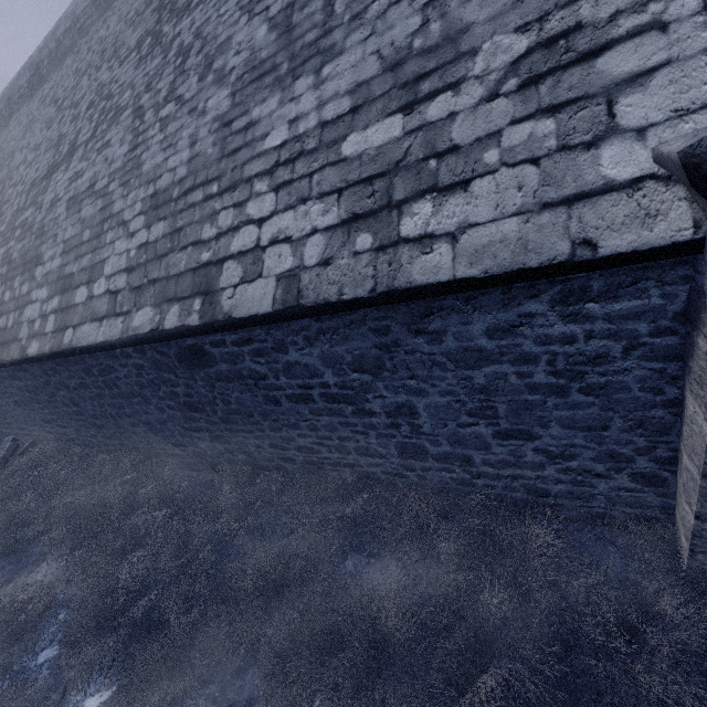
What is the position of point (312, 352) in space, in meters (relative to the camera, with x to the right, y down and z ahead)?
(-0.40, -0.01, 3.41)

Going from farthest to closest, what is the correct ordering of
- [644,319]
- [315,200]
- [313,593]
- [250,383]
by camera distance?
[250,383], [313,593], [315,200], [644,319]

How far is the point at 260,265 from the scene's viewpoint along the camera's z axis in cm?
320

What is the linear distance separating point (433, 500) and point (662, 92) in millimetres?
3500

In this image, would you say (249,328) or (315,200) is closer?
(315,200)

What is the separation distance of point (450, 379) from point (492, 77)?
2150 mm

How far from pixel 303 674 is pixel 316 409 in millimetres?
2251

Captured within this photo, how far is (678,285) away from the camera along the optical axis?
77.6 inches

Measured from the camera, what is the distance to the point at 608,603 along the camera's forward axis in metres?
2.62

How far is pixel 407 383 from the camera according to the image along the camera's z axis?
3.18 m

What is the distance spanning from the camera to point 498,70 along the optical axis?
2.35 m

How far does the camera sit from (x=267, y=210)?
3.30 m

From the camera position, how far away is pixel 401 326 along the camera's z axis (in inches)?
112

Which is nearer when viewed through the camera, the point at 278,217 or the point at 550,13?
the point at 550,13

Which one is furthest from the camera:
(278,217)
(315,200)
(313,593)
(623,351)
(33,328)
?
(33,328)

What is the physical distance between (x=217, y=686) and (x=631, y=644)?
3.56m

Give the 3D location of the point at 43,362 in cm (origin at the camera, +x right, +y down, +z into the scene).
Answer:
(-536, 16, 611)

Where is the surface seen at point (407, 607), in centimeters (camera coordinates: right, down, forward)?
(49, 230, 321)

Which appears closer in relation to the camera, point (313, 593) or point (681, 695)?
point (681, 695)

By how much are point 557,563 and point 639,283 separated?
2.39 metres

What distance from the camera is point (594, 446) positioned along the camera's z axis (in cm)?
282

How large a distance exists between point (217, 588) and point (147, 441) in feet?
11.6

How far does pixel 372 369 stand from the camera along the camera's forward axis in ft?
10.6
